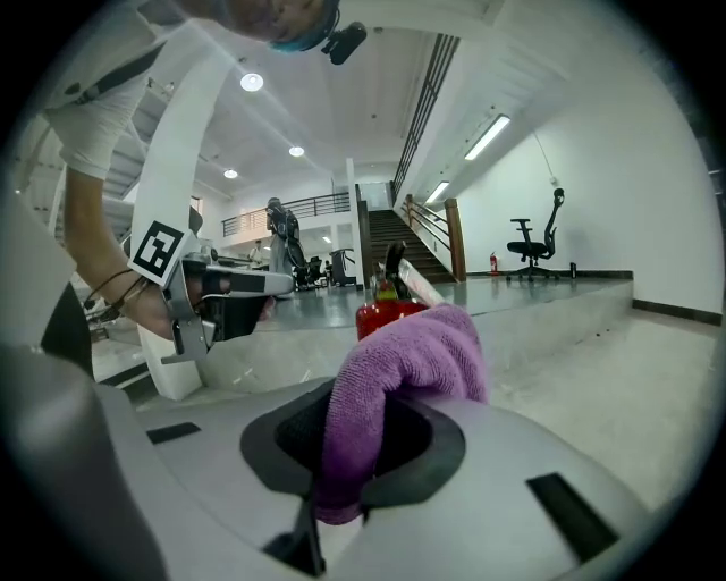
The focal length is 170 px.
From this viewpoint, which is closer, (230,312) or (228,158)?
(230,312)

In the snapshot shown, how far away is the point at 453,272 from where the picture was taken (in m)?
2.397

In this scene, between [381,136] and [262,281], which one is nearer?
[262,281]

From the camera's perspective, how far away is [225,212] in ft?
20.688

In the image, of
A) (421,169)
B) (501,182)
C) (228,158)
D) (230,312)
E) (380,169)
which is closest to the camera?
(230,312)

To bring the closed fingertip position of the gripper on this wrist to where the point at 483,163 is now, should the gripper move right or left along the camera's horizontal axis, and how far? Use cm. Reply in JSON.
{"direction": "right", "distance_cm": 249.6}

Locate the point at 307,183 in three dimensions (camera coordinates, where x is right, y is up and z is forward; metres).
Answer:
(-2.154, 4.570, 6.248)

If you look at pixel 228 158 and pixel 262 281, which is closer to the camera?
pixel 262 281

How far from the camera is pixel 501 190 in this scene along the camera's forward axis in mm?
2279

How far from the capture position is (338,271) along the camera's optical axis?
465.9cm

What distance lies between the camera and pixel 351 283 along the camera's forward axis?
4.656m

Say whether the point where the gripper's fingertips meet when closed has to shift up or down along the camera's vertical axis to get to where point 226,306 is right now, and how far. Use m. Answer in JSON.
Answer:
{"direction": "up", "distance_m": 0.036}

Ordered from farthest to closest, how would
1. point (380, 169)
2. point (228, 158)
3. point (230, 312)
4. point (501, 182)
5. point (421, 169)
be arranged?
1. point (380, 169)
2. point (228, 158)
3. point (421, 169)
4. point (501, 182)
5. point (230, 312)

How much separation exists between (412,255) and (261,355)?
291.4cm

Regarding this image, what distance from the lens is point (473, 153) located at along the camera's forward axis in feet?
6.978

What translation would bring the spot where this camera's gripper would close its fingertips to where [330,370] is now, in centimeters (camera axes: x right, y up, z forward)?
(-10.4, -24.0, 50.5)

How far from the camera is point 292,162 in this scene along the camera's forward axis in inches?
217.95

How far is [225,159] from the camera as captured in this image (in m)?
4.353

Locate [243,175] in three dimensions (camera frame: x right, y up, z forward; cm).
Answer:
(-478.9, 485.1, 541.0)

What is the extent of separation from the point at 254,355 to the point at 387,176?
8.660m

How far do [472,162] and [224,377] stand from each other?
4.997m

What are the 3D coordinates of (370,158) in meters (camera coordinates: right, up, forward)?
(0.428, 5.502, 5.921)

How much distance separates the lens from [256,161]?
499.0 centimetres

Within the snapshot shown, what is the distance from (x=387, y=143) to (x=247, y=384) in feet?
25.834

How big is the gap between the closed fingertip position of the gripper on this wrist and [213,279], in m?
0.183

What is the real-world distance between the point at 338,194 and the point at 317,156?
5.826 feet

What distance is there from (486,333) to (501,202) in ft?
10.791
